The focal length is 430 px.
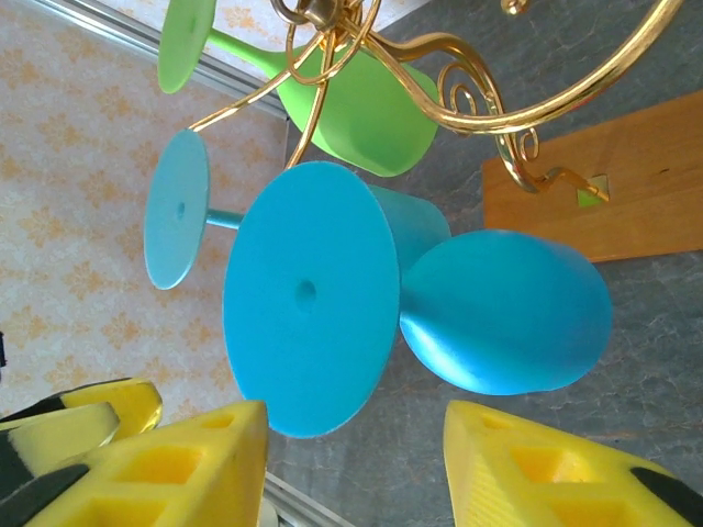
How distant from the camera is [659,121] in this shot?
34.2 cm

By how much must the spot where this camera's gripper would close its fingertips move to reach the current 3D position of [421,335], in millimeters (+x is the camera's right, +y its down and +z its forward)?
(24, -6, 70)

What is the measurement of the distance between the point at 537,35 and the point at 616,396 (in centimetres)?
36.9

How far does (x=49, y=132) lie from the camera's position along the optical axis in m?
0.620

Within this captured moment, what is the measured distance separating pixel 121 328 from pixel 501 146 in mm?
644

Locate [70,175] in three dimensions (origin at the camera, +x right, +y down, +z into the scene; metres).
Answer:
(-0.427, -0.127, 0.637)

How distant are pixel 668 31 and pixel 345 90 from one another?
306mm

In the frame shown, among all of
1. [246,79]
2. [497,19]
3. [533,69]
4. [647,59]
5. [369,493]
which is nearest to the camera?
[647,59]

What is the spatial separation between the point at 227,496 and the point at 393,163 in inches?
10.36

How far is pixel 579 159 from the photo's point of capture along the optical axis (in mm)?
384

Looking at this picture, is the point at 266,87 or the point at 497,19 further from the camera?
the point at 497,19

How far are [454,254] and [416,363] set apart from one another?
0.359 meters

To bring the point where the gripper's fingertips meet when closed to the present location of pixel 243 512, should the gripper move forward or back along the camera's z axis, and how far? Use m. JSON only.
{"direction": "back", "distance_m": 0.018}

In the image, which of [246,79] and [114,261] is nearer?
[114,261]

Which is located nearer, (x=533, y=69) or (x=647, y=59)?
(x=647, y=59)

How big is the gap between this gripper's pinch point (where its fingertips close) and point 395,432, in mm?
462

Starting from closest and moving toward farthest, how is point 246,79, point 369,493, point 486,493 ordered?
1. point 486,493
2. point 369,493
3. point 246,79

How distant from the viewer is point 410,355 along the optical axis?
52.0 cm

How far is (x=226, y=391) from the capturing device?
0.791 meters

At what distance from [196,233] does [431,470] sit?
0.413m

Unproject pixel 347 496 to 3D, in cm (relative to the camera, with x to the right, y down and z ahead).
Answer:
(-1.1, 31.2, 56.2)

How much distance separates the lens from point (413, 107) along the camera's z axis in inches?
11.39

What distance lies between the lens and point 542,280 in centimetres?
17.1

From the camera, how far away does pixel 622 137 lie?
0.360 meters

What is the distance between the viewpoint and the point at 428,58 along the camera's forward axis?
56.7 cm

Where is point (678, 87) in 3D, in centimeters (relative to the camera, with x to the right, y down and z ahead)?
(26.8, -14.4, 35.4)

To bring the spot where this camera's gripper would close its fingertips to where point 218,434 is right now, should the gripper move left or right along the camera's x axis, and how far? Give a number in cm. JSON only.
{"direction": "left", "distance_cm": 2.4}
